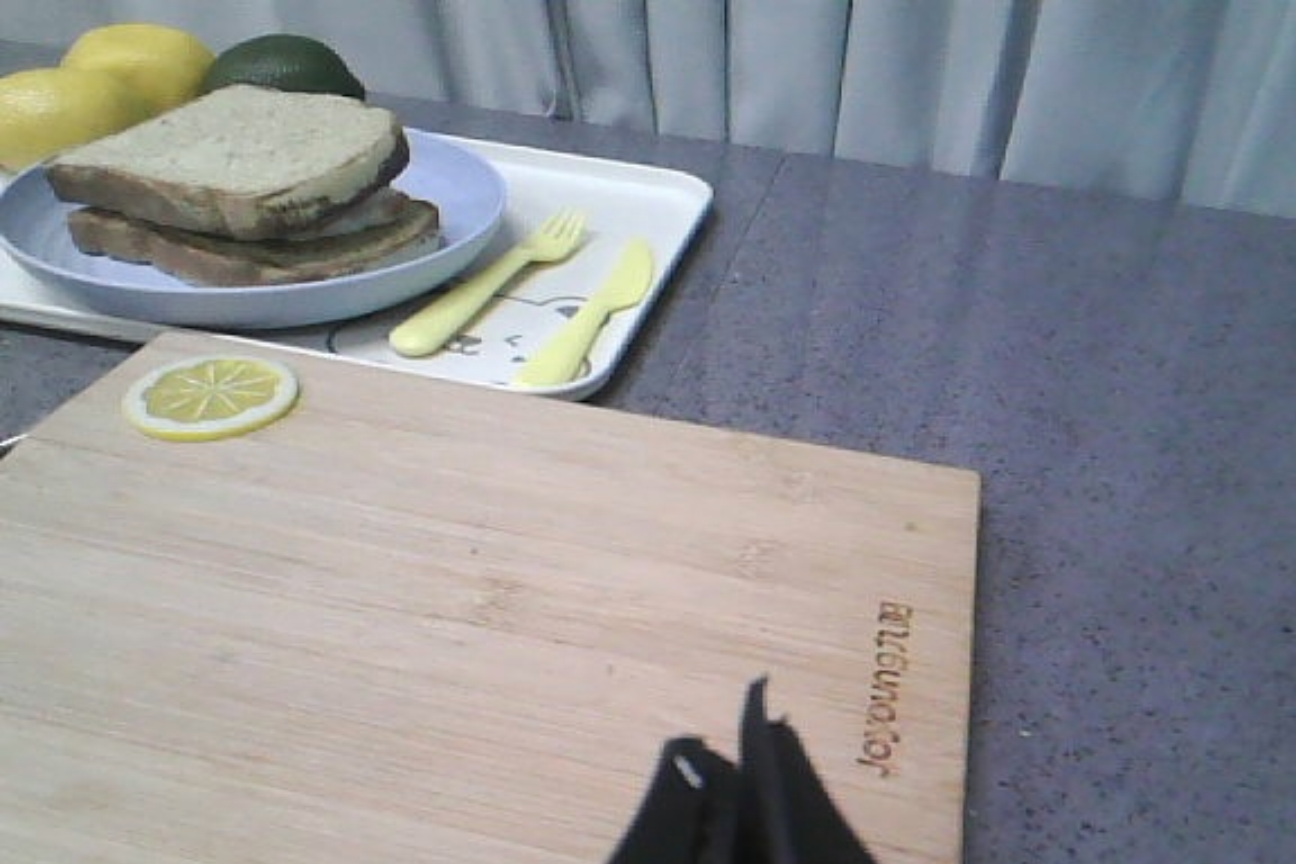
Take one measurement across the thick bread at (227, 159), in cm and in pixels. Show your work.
True size ≈ 14.1 cm
Opposite edges: (91, 143), (391, 179)
Size in pixels = √((391 - 91)² + (179 - 143)²) = 302 px
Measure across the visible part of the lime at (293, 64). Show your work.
True size ≈ 7.1 cm
Opposite edges: (215, 61), (348, 67)
Size in pixels = √((348 - 215)² + (67 - 61)²) = 133 px
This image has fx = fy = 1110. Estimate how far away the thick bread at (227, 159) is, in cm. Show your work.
Distance from the camera = focal length · true size / size in pixels = 1110 · 14.1 / 302 = 51.8 cm
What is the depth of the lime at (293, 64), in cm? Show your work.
Distance from the camera = focal length · true size / size in pixels = 1110 · 7.1 / 133 = 59.3 cm
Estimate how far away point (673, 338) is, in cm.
51.5
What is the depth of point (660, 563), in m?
0.35
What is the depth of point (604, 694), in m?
0.31
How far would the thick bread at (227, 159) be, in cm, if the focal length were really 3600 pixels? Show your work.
Distance from the camera = focal length · true size / size in pixels = 3600 · 14.1 / 302 = 168.1 cm
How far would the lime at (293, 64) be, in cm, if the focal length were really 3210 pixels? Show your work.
Distance from the camera = focal length · true size / size in pixels = 3210 · 7.1 / 133 = 171.4 cm
